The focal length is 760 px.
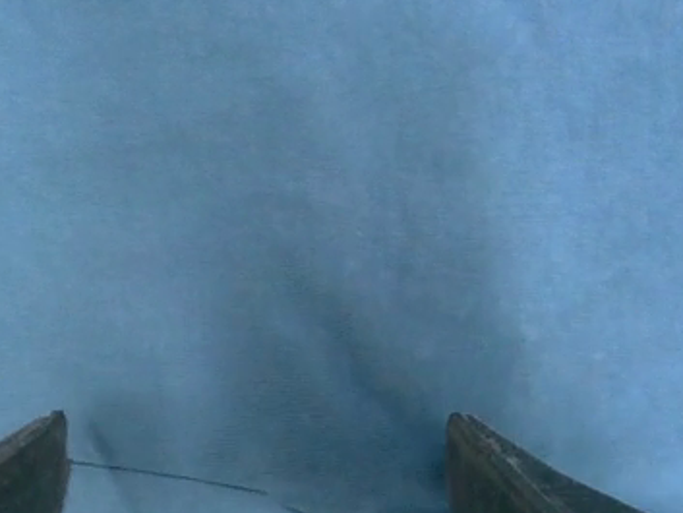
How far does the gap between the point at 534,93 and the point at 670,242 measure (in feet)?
0.13

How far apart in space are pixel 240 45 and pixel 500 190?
2.19 inches

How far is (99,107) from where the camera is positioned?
0.14 m

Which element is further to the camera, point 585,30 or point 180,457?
point 180,457

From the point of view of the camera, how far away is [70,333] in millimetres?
156

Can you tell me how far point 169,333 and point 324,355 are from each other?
0.03 m

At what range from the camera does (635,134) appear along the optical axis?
0.15 m

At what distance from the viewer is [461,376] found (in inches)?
6.23

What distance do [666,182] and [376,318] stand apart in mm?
60

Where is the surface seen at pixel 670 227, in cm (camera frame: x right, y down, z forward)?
(6.3, -0.5, 15.1)

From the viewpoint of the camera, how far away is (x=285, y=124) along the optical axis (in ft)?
0.48

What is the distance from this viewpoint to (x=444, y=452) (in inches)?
6.38

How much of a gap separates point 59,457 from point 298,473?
0.05m

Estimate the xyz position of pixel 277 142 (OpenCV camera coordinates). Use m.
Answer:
(-0.012, -0.021, 0.147)

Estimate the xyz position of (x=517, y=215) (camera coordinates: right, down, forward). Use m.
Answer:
(0.034, -0.007, 0.150)

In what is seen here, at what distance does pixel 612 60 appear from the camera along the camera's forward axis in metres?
0.14

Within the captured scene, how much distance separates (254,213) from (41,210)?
1.69 inches

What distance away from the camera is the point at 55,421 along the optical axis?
13.6cm

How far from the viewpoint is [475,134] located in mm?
147
